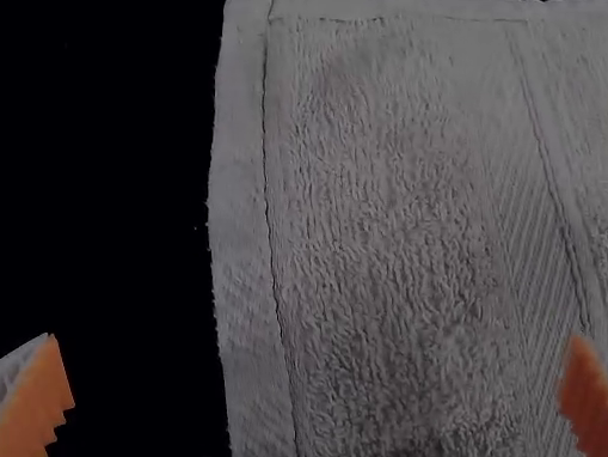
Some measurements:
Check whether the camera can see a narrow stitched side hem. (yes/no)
yes
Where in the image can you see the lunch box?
lunch box not visible
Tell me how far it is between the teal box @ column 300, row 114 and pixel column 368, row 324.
not in this picture
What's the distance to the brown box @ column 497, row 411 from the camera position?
no brown box in this image
